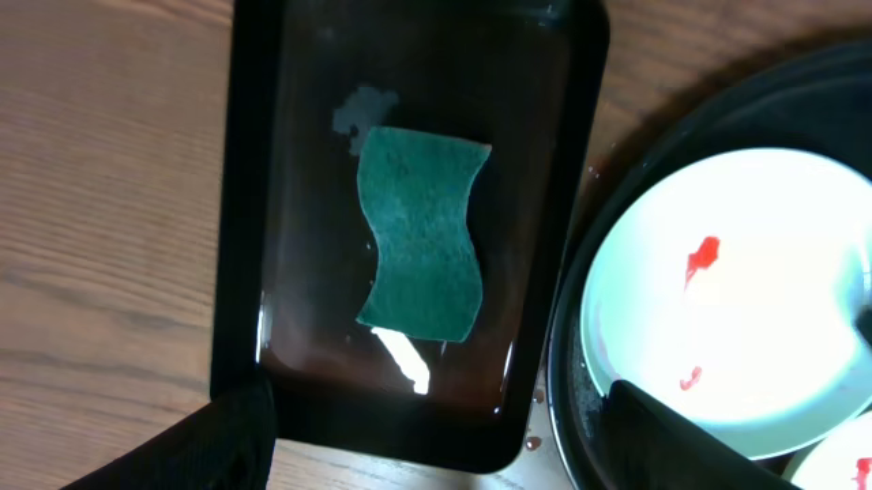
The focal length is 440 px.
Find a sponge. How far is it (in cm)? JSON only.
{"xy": [418, 168], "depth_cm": 23.5}
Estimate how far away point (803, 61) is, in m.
0.228
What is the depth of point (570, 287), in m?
0.259
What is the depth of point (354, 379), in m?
0.293
